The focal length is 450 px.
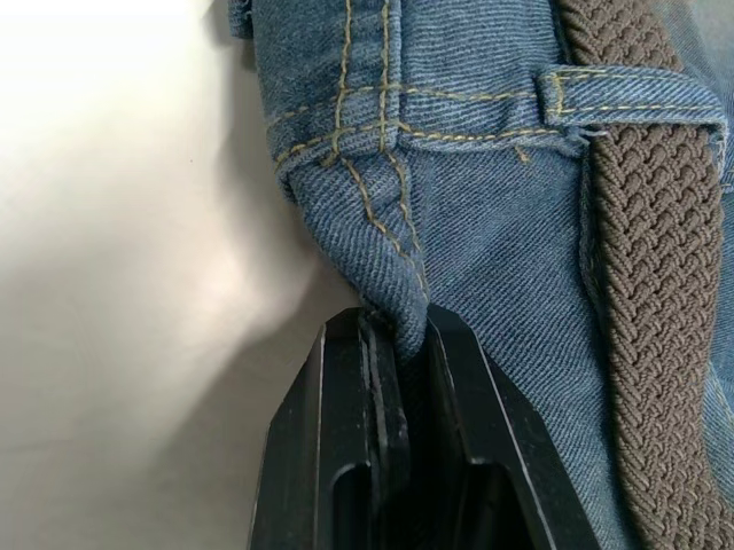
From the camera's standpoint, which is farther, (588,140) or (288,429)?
(588,140)

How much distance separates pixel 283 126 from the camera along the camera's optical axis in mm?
82

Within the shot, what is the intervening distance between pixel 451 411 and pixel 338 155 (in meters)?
0.04

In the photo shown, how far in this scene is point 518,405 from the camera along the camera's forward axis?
65 mm

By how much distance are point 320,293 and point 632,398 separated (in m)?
0.07

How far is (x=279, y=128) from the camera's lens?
0.08 metres

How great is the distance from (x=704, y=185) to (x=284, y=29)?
0.10 m

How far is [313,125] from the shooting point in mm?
80

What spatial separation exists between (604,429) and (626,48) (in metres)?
0.09

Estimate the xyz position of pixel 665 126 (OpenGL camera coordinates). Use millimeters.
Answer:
(67, 32, -99)

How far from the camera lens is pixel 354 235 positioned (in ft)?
0.25

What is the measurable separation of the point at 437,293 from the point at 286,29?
5.9 centimetres

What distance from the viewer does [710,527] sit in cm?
9.7

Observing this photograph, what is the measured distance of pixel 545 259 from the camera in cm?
10.1

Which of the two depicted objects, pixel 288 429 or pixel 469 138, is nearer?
pixel 288 429

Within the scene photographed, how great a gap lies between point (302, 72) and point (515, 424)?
0.07 m

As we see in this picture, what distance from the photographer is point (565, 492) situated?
0.06 m

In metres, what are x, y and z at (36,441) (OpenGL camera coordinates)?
(-0.057, -0.030, -0.079)

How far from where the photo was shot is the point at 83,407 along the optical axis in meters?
0.08

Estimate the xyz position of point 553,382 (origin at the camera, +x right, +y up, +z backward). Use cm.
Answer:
(4.1, -2.4, -9.6)
